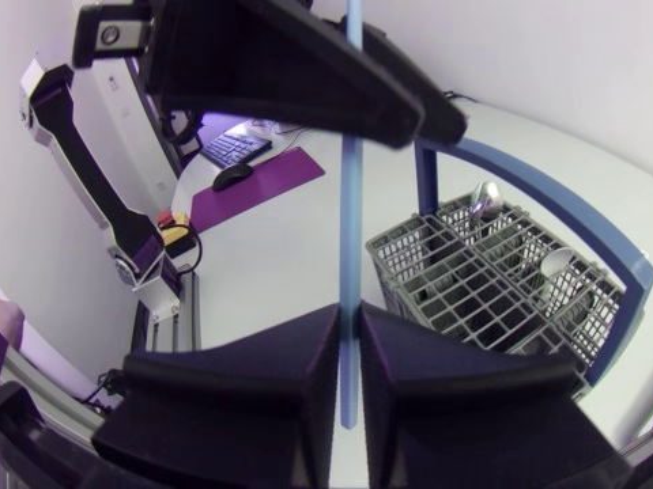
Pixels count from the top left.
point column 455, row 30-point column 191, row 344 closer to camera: point column 191, row 344
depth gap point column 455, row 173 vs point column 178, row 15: 48 centimetres
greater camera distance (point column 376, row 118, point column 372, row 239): point column 372, row 239
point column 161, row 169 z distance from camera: 257 centimetres
